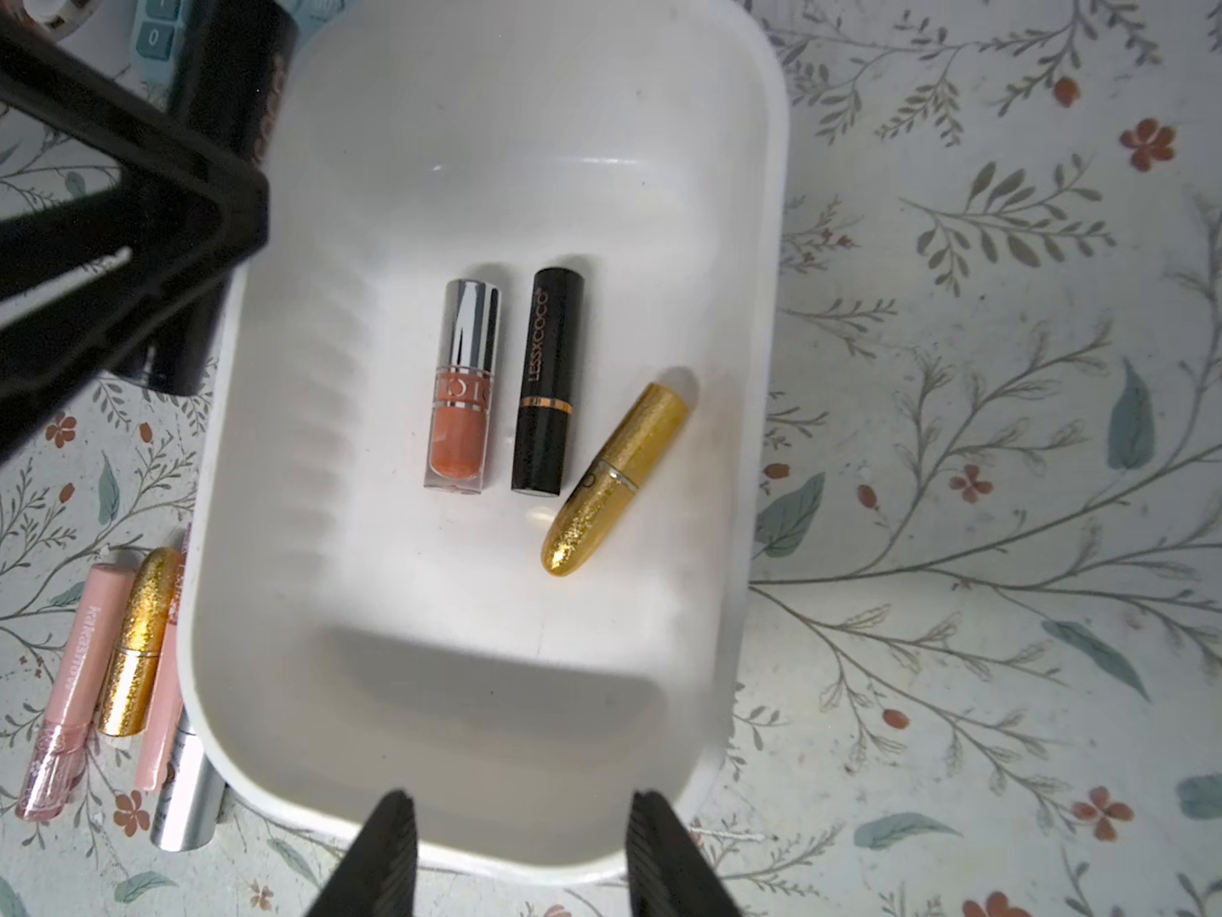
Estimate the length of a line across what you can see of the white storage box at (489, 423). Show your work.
Actual size ≈ 16.7 cm
Opposite edges: (216, 391), (758, 456)
Size in pixels = √((758 − 216)² + (456 − 391)²) = 546 px
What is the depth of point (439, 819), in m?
0.173
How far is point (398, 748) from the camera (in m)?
0.207
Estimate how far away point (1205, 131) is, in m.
0.199
